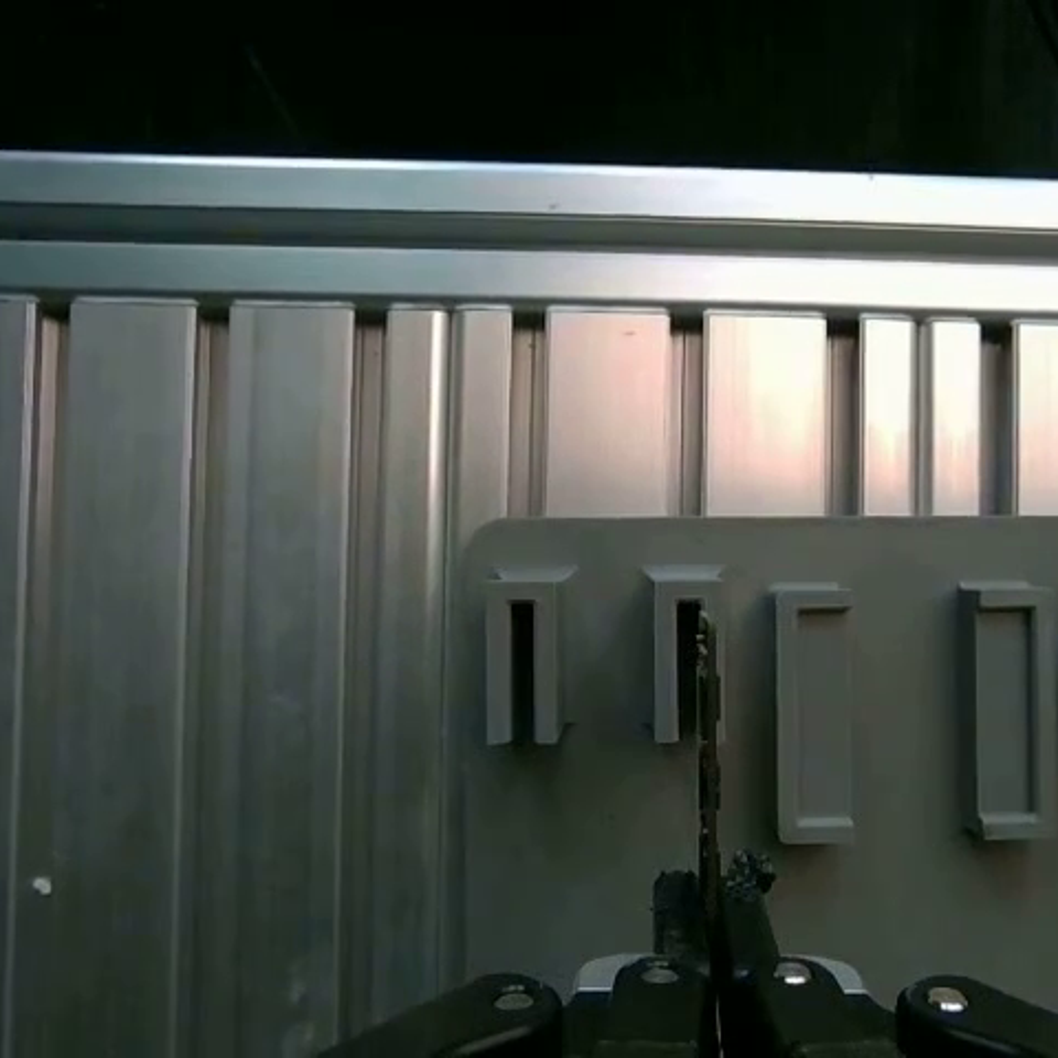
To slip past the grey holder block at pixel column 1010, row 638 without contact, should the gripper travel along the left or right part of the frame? left
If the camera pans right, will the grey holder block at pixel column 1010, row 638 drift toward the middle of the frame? yes
